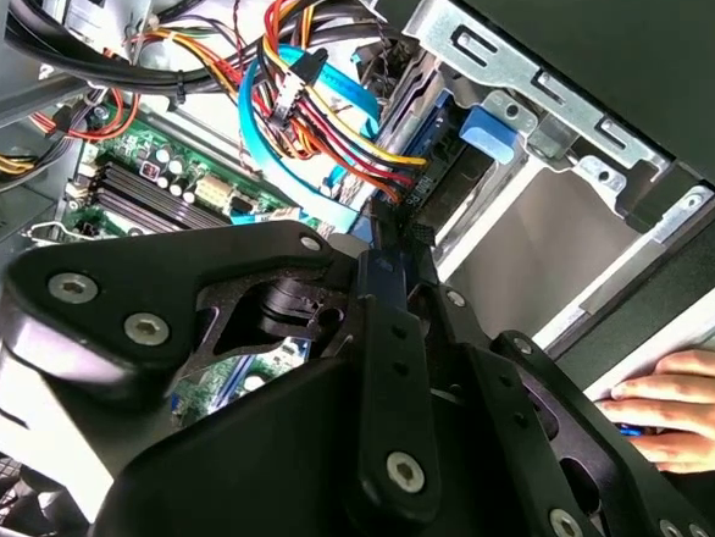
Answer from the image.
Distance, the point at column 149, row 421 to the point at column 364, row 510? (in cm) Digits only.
3.4
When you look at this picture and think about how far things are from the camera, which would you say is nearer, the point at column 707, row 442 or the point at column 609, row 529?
point at column 609, row 529
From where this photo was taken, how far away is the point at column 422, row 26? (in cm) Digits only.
12.1
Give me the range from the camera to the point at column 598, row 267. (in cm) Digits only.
17.5
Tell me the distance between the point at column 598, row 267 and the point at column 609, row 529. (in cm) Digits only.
11.2
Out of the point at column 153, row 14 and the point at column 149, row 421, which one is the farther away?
point at column 153, row 14
